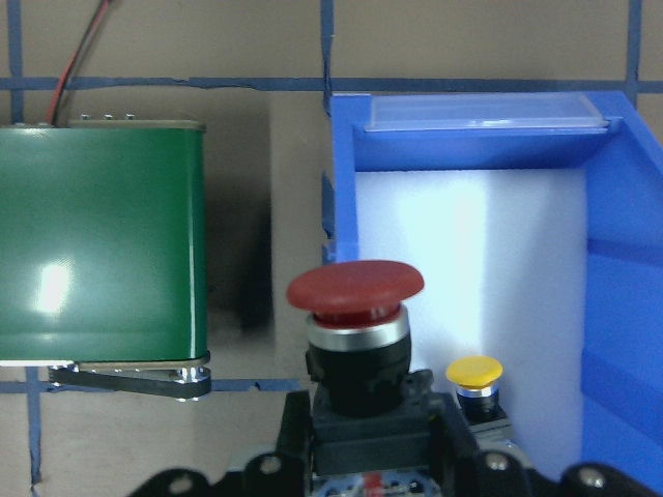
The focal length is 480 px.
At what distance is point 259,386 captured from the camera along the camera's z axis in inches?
15.44

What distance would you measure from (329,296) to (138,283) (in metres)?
0.217

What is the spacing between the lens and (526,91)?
1.232ft

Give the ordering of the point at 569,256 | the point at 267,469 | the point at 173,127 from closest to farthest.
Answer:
the point at 267,469
the point at 173,127
the point at 569,256

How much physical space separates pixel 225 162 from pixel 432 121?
0.162m

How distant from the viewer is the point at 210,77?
1.211 feet

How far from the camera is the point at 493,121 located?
0.311 metres

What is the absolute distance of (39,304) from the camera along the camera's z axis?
31.1 cm

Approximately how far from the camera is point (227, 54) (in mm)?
368

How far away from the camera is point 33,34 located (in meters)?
0.363

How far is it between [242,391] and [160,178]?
0.612 feet

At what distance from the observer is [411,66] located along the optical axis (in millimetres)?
372

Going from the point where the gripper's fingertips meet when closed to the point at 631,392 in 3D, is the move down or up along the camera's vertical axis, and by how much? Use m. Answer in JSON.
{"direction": "down", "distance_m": 0.035}

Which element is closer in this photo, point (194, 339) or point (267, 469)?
point (267, 469)

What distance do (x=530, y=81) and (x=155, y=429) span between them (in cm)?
40.9

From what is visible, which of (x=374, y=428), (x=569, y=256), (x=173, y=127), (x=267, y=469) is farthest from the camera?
(x=569, y=256)

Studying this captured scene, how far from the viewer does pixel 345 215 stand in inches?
10.05

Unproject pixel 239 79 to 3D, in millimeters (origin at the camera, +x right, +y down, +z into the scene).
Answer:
(-72, -130, 370)

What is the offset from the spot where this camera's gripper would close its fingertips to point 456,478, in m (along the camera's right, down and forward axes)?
(0.018, -0.001, -0.042)

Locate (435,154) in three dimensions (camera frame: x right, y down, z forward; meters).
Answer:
(0.070, -0.064, 0.330)

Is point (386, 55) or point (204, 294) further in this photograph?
point (386, 55)

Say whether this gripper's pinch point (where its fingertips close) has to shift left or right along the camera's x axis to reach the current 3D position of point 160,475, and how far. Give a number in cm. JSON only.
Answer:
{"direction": "left", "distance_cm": 5.0}

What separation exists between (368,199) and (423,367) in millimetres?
132

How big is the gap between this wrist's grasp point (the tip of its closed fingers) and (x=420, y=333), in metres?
0.205

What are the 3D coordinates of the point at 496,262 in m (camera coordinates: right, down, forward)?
(0.120, 0.010, 0.355)

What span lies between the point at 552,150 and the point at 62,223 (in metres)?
0.328
